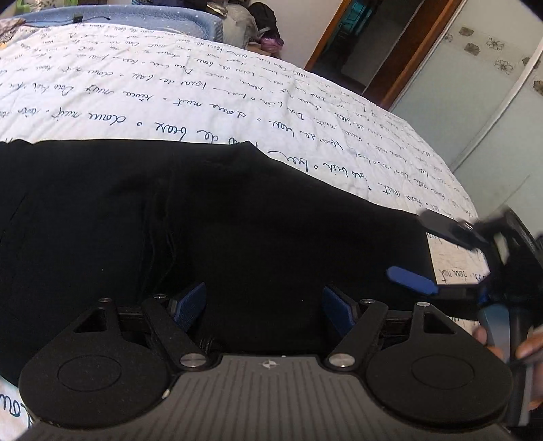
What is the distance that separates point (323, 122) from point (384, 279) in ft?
0.919

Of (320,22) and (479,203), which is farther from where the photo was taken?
(320,22)

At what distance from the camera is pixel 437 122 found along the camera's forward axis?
1006 mm

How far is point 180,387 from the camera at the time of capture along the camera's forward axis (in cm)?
5.0

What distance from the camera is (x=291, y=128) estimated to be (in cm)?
32.8

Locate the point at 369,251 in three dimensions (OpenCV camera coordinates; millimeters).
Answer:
(96, 22, 229)

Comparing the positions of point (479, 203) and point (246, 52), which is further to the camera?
point (479, 203)

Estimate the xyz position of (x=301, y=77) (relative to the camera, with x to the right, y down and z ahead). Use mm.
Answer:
(80, -361, 527)

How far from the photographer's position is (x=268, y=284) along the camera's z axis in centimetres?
16.6

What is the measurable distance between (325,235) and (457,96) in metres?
1.271

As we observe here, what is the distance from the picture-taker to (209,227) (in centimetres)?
17.7

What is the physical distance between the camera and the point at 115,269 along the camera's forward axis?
12.9 cm

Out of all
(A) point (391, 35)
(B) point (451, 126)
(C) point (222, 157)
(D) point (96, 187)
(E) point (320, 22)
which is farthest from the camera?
(A) point (391, 35)

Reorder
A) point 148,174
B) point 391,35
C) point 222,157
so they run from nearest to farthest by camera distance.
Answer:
1. point 148,174
2. point 222,157
3. point 391,35

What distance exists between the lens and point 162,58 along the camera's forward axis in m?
0.343

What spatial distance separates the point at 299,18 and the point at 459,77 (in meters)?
1.693

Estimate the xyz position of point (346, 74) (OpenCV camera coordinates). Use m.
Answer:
(1.274, -2.502, 3.456)

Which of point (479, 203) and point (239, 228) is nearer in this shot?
point (239, 228)

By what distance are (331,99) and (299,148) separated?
283 mm

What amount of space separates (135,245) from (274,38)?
2.358 m

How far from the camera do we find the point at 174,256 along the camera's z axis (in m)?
0.152

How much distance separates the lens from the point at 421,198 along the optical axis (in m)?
0.376

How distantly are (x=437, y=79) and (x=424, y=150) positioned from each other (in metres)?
0.915
